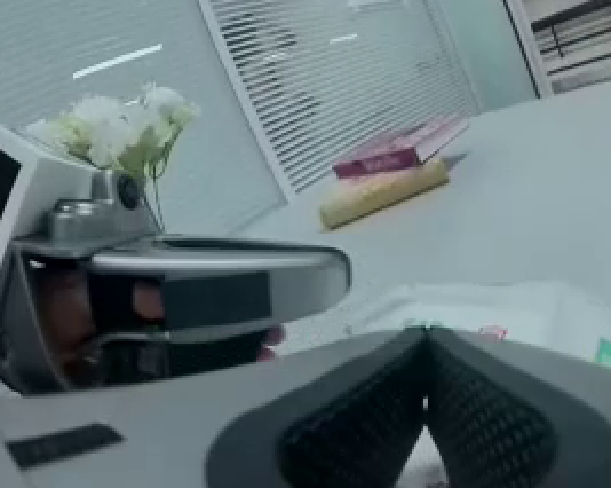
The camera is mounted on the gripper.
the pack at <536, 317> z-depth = 15 cm
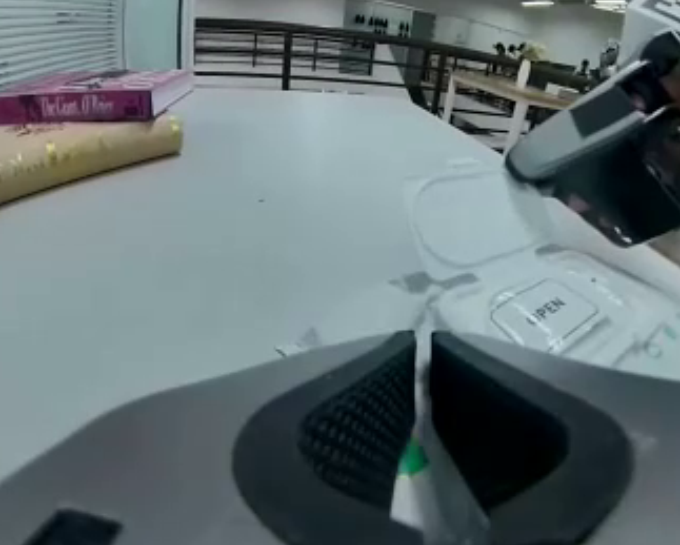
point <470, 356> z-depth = 9 cm
